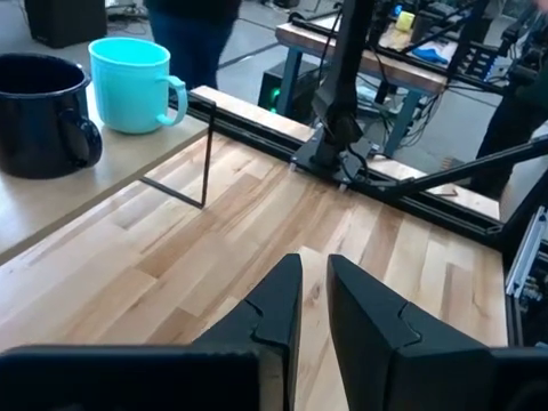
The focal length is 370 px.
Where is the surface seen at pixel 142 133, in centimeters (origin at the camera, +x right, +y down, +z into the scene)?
(-16.3, -9.0, 46.2)

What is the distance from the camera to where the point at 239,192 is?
0.67 metres

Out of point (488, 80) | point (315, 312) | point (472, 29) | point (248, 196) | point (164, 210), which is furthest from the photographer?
point (488, 80)

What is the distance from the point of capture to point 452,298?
0.56 meters

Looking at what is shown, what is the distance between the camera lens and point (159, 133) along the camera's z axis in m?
0.48

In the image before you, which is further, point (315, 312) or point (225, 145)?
point (225, 145)

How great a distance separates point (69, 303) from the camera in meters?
0.44

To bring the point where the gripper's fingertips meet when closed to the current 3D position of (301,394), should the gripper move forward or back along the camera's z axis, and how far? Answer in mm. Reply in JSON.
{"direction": "forward", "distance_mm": 293}

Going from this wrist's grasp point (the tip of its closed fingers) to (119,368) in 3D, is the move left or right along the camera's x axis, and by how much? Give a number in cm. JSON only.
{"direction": "left", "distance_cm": 2.8}

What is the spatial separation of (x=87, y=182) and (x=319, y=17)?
1.98 m

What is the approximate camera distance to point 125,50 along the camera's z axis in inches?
17.92

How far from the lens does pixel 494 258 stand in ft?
2.16

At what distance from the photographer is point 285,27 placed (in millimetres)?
1767

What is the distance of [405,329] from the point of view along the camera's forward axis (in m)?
0.06

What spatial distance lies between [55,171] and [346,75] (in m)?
0.47

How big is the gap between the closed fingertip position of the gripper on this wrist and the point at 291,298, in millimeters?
35

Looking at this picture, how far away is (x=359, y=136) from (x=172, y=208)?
14.57 inches

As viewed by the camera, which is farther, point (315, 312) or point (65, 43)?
point (65, 43)

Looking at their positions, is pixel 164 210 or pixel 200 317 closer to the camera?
pixel 200 317

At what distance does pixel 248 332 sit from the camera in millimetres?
61

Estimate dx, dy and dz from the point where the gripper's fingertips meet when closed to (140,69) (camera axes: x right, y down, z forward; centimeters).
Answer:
(-15.9, -16.9, 29.9)

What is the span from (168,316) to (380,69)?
1498 mm

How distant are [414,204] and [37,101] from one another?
0.62 metres

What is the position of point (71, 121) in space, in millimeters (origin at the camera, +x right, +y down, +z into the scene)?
(-187, -78, 346)

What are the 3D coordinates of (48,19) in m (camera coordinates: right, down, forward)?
(-1.929, -1.588, 3.207)

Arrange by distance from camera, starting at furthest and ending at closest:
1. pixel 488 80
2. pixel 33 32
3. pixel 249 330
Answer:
pixel 33 32
pixel 488 80
pixel 249 330

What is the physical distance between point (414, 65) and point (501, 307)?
1.38 meters
